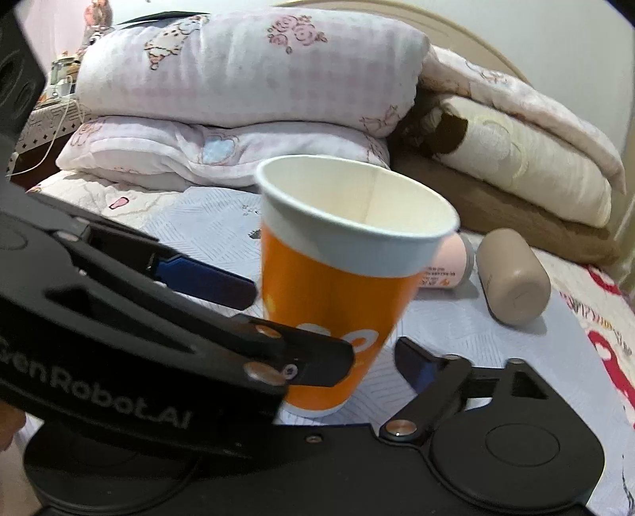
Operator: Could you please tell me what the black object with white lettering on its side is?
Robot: It is a robotic or hand-held gripper marked "GenRobot.AI".
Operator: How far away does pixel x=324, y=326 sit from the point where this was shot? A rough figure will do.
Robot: 10 cm
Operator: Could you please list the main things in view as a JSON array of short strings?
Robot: ["paper cup", "black gripper", "folded bedding", "pillows", "beige cylindrical container", "pink cylindrical container", "bed", "white cable"]
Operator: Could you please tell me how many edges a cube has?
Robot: Twelve edges
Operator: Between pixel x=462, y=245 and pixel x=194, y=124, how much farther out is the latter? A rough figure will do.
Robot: 15 cm
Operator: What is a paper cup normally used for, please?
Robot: Holding drinks
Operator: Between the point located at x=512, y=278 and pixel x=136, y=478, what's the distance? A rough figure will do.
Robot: 31 cm
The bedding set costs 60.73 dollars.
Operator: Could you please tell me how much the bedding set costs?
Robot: 60.73 dollars
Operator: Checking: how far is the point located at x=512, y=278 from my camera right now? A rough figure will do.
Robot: 24 cm
